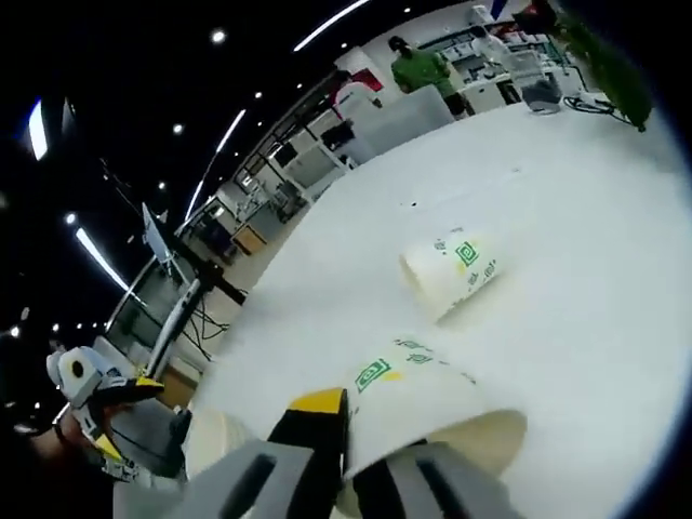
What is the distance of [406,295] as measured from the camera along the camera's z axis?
253 mm

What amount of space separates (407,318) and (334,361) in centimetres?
9.7

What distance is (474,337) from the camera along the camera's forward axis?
167 mm

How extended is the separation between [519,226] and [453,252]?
0.402 feet

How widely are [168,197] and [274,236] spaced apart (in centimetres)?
266.5

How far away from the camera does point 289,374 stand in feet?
0.92

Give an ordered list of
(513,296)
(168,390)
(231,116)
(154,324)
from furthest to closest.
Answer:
(154,324) → (231,116) → (168,390) → (513,296)

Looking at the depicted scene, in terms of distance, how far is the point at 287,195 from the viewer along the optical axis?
5.05m

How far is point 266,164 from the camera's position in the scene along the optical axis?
4.94 metres

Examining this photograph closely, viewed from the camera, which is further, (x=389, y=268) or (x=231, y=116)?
(x=231, y=116)

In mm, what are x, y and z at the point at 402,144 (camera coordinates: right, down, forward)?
(234, -561, 819)

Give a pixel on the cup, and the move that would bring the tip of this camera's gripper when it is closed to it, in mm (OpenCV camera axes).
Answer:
(454,270), offset (75, -61, 42)

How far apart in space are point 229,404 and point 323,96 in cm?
561.5

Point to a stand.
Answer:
(162, 249)

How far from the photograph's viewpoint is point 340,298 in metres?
0.33

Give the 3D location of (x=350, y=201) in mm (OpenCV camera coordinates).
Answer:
(11, -221, 637)

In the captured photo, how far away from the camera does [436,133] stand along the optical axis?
26.57 inches

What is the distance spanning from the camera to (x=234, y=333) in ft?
1.68

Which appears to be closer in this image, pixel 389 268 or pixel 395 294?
pixel 395 294
